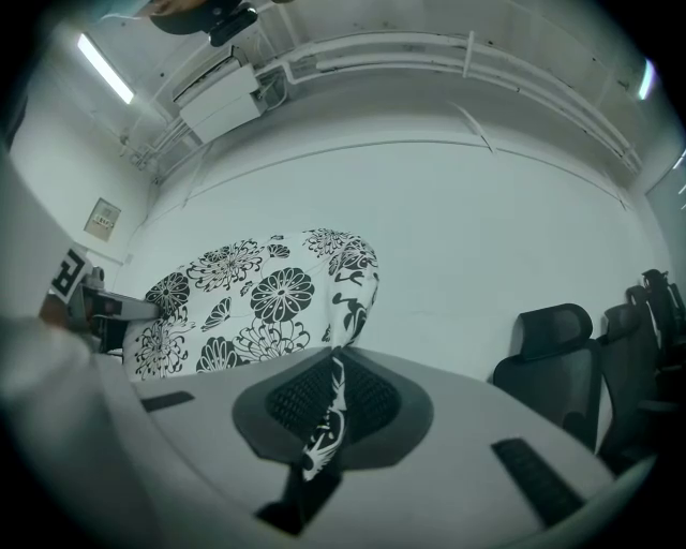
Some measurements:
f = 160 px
The spot at pixel x=306, y=254 appears at a camera distance of 178 millimetres.
